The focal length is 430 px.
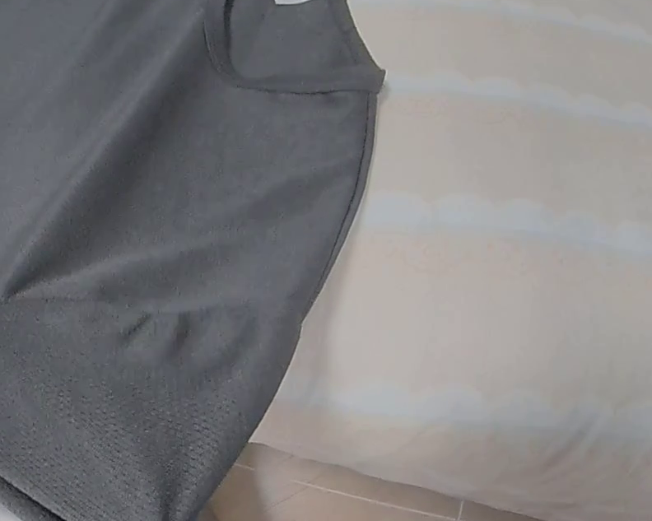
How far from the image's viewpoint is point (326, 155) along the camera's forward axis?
19.0cm

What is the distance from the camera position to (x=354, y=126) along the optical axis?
20.1 cm

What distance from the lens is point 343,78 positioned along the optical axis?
0.21 m

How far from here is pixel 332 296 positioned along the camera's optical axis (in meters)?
0.17

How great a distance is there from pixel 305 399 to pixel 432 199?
0.316 ft

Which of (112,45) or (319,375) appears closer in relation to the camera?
(319,375)

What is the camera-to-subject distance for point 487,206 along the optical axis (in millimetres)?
186

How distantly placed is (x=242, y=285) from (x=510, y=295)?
0.339ft

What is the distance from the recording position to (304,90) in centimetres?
21.0

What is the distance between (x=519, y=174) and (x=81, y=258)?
193 millimetres

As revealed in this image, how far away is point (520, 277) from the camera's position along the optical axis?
174mm

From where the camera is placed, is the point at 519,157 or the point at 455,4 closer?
the point at 519,157

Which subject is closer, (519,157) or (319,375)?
(319,375)

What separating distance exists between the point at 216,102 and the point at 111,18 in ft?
0.35

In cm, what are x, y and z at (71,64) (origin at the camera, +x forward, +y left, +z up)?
(21.0, 13.8, 12.1)

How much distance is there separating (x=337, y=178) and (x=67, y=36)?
0.20 meters

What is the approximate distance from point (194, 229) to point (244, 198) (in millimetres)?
24

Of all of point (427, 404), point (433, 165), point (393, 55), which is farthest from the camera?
point (393, 55)

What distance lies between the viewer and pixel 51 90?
0.20 metres

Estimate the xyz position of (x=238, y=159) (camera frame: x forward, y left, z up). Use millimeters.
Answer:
(184, 36, 44)

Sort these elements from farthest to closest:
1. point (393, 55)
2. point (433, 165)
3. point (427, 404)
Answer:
point (393, 55) → point (433, 165) → point (427, 404)

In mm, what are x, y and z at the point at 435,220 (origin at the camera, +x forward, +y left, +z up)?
(182, -45, 16)

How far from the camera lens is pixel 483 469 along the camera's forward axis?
169 mm
